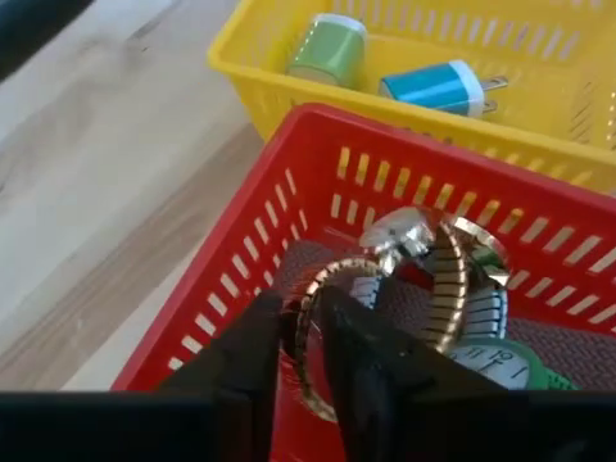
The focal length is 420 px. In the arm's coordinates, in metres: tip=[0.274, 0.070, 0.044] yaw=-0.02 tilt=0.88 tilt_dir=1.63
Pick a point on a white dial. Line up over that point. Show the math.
White dial: pixel (499, 366)
Where the gripper would land: (302, 307)
Offset right in the image ~ 0.047 m
Offset up in the image ~ -0.016 m
Image right, in the arm's axes = (cos(yaw), sin(yaw)) = (cos(-0.02), sin(-0.02)) = (1.000, -0.020)
Image up, in the arm's axes = (-sin(yaw), cos(yaw)) = (0.020, 1.000)
Move = offset right * image right + offset up * image up = 0.047 * (1.000, -0.020) + (-0.016) * (0.020, 1.000) = (0.047, -0.017) m
Goal = tip + move = (0.274, 0.070) + (0.047, -0.017) = (0.321, 0.053) m
Distance to move = sqrt(0.047**2 + (-0.017)**2) = 0.050 m
Lined up already (within 0.02 m)? 0.050 >= 0.02, so no
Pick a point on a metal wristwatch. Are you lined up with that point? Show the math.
Metal wristwatch: pixel (447, 285)
Where the gripper would land: (302, 307)
Offset right in the image ~ 0.041 m
Offset up in the image ~ 0.008 m
Image right, in the arm's axes = (cos(yaw), sin(yaw)) = (cos(-0.02), sin(-0.02)) = (1.000, -0.020)
Image up, in the arm's axes = (-sin(yaw), cos(yaw)) = (0.020, 1.000)
Move = offset right * image right + offset up * image up = 0.041 * (1.000, -0.020) + 0.008 * (0.020, 1.000) = (0.041, 0.007) m
Goal = tip + move = (0.274, 0.070) + (0.041, 0.007) = (0.315, 0.077) m
Distance to move = sqrt(0.041**2 + 0.007**2) = 0.042 m
Lined up (within 0.02 m)? 0.042 >= 0.02, so no
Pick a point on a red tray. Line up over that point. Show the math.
Red tray: pixel (238, 275)
Where the gripper would land: (302, 307)
Offset right in the image ~ -0.020 m
Offset up in the image ~ 0.018 m
Image right, in the arm's axes = (cos(yaw), sin(yaw)) = (cos(-0.02), sin(-0.02)) = (1.000, -0.020)
Image up, in the arm's axes = (-sin(yaw), cos(yaw)) = (0.020, 1.000)
Move = offset right * image right + offset up * image up = -0.020 * (1.000, -0.020) + 0.018 * (0.020, 1.000) = (-0.020, 0.018) m
Goal = tip + move = (0.274, 0.070) + (-0.020, 0.018) = (0.254, 0.088) m
Distance to move = sqrt((-0.020)**2 + 0.018**2) = 0.027 m
Lined up already (within 0.02 m)? 0.027 >= 0.02, so no
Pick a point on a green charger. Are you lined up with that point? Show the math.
Green charger: pixel (326, 53)
Where the gripper would land: (302, 307)
Offset right in the image ~ 0.017 m
Offset up in the image ~ 0.123 m
Image right, in the arm's axes = (cos(yaw), sin(yaw)) = (cos(-0.02), sin(-0.02)) = (1.000, -0.020)
Image up, in the arm's axes = (-sin(yaw), cos(yaw)) = (0.020, 1.000)
Move = offset right * image right + offset up * image up = 0.017 * (1.000, -0.020) + 0.123 * (0.020, 1.000) = (0.019, 0.123) m
Goal = tip + move = (0.274, 0.070) + (0.019, 0.123) = (0.293, 0.193) m
Distance to move = sqrt(0.019**2 + 0.123**2) = 0.124 m
Lined up (within 0.02 m)? 0.124 >= 0.02, so no
